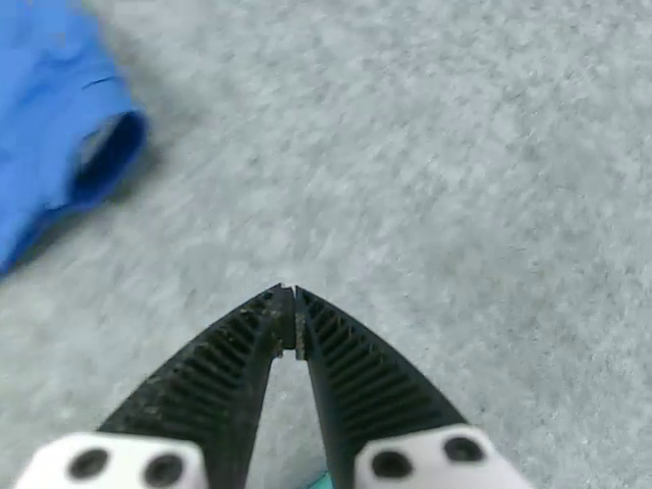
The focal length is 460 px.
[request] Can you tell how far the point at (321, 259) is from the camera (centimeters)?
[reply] 23.4 centimeters.
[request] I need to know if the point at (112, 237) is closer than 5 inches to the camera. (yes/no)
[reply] No.
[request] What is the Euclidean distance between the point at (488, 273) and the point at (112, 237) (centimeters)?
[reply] 19.1 centimeters.
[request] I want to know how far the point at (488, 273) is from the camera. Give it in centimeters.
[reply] 24.9 centimeters.
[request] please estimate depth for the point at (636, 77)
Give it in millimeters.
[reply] 244 millimeters.
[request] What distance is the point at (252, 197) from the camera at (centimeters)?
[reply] 22.4 centimeters.
